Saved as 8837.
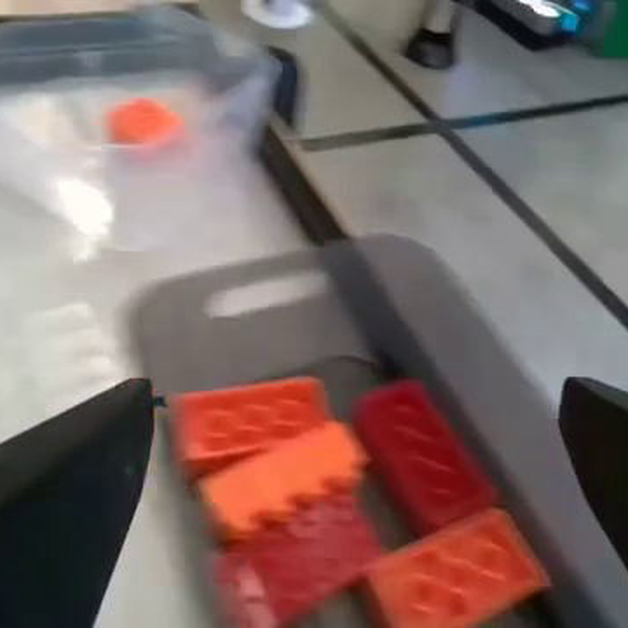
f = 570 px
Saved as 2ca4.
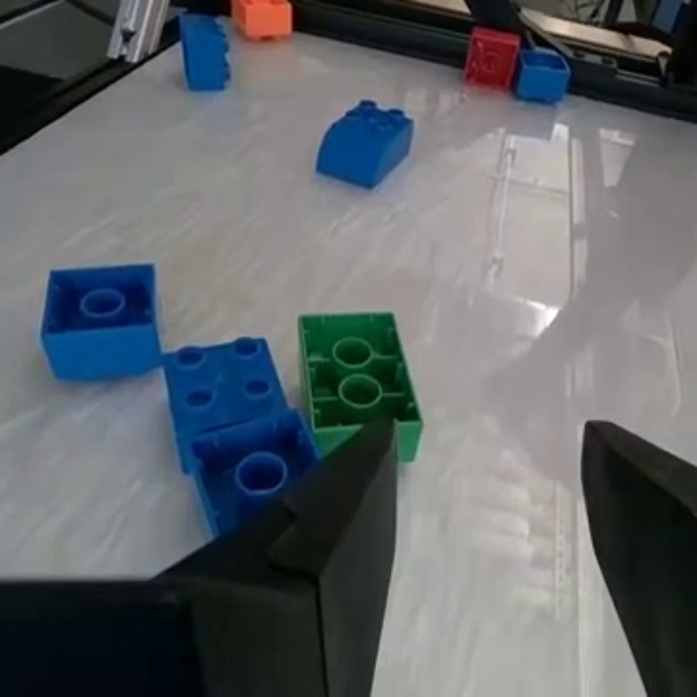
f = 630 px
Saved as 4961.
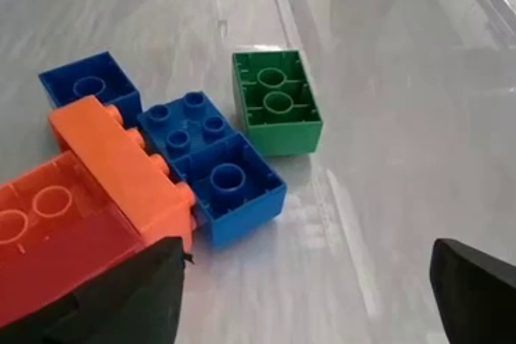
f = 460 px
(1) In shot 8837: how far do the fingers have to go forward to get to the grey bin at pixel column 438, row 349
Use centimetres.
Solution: 14.2 cm from the fingertips.
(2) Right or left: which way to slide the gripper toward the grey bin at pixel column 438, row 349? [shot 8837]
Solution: Right, I think.
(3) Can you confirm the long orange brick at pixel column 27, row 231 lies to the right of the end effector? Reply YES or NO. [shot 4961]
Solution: NO
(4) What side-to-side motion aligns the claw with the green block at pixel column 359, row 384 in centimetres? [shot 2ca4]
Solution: Best guess: 2.8 cm to the left.
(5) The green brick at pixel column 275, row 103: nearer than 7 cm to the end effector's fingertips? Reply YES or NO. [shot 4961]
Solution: NO
